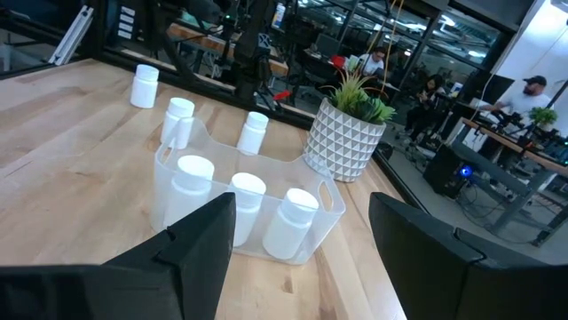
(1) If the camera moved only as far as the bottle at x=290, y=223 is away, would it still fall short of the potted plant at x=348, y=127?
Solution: yes
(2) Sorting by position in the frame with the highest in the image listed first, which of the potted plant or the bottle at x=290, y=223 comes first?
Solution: the potted plant
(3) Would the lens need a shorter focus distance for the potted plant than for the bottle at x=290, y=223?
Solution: no
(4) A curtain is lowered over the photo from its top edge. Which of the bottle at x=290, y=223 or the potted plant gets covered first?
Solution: the potted plant
